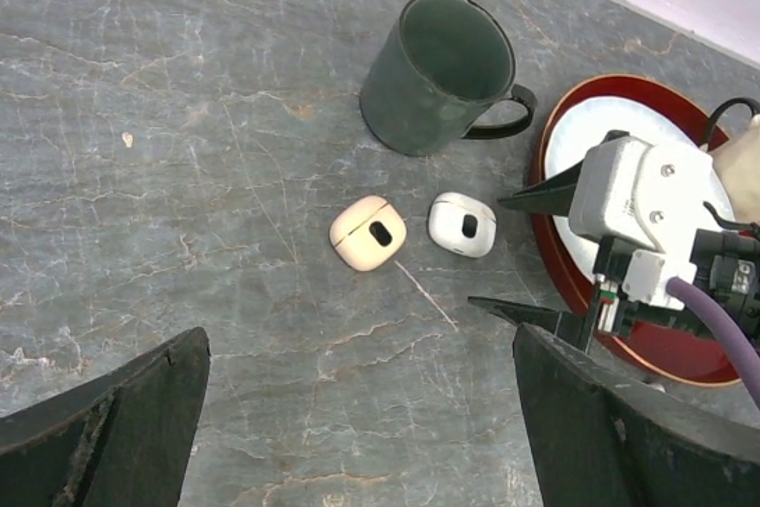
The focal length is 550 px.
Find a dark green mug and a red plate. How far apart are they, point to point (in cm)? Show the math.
Dark green mug: pixel (444, 66), depth ≈ 43.3 cm
Red plate: pixel (668, 352), depth ≈ 47.2 cm
Difference in the image plane ≈ 30.8 cm
Depth difference = 47.2 - 43.3 = 3.9 cm
Total distance = sqrt(difference in the image plane^2 + depth difference^2) = sqrt(30.8^2 + 3.9^2) = 31.0 cm
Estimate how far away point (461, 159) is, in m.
0.457
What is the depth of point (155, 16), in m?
0.392
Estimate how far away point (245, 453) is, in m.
0.328
